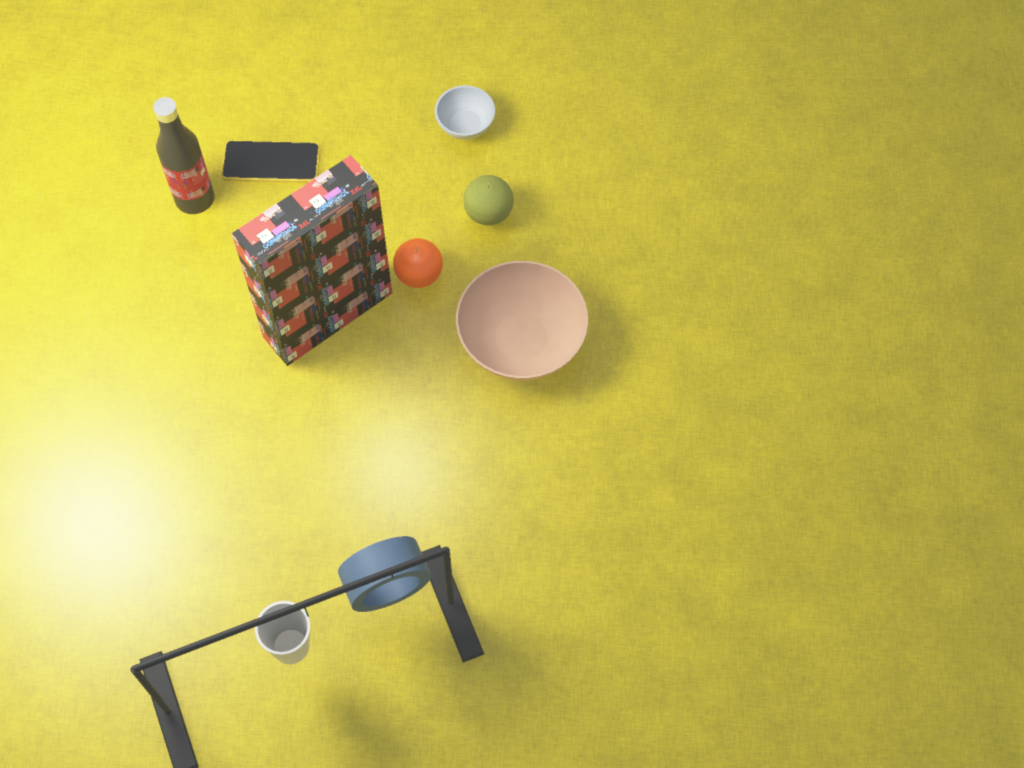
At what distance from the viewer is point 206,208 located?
2.341 metres

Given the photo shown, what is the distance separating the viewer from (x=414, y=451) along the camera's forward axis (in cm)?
218.1

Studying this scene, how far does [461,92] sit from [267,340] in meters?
0.496

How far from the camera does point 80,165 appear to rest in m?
2.376

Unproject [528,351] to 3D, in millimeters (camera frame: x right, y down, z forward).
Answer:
(23, -46, 2243)

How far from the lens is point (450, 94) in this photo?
7.874ft

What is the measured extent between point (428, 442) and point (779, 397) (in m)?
0.496

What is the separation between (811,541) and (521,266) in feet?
1.826

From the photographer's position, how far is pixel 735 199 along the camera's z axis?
2.358 metres

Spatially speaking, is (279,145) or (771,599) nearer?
(771,599)

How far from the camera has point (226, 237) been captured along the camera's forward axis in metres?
2.325

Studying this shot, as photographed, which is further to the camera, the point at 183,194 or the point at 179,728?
the point at 183,194

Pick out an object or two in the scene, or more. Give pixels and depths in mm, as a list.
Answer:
- cup (285, 634): 1974 mm

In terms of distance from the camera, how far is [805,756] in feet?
6.579

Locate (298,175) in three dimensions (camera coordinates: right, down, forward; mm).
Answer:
(-319, -312, 2361)

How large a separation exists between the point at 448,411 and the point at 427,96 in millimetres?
534

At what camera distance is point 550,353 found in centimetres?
223.9

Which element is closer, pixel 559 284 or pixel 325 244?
pixel 325 244
